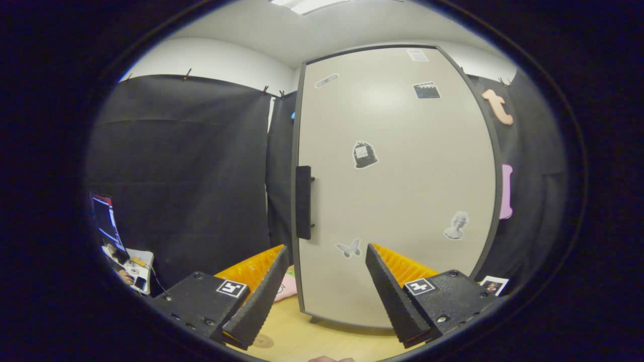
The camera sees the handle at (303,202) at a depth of 11 in.
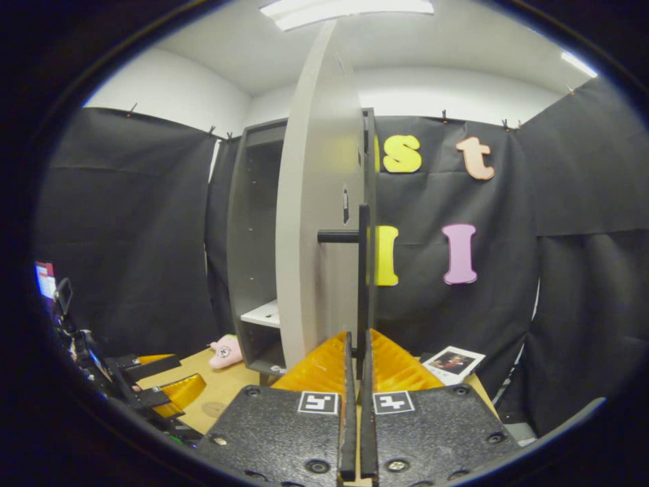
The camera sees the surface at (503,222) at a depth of 28 in.
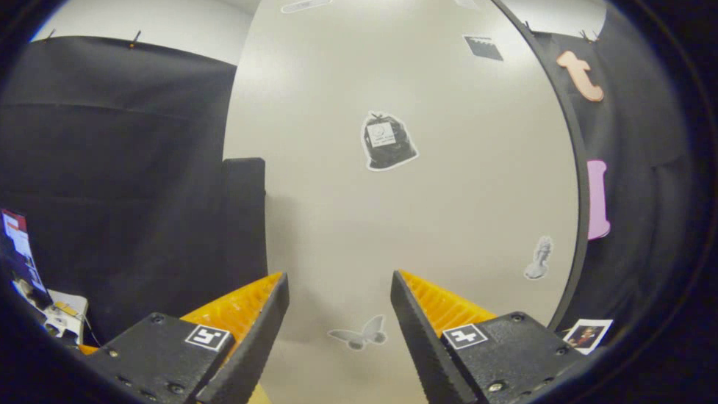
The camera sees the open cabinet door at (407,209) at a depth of 7 in.
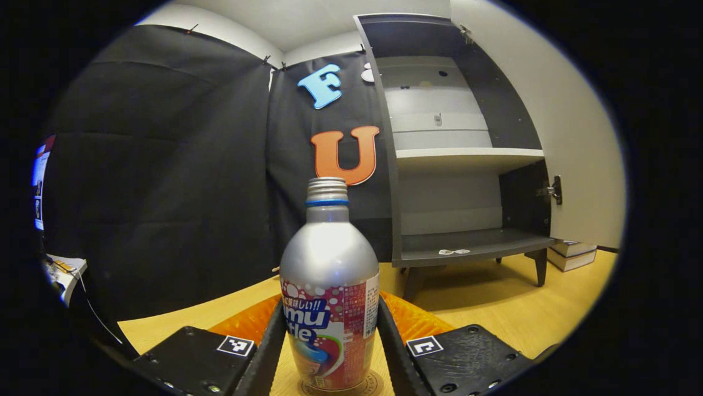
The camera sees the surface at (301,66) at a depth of 40 in.
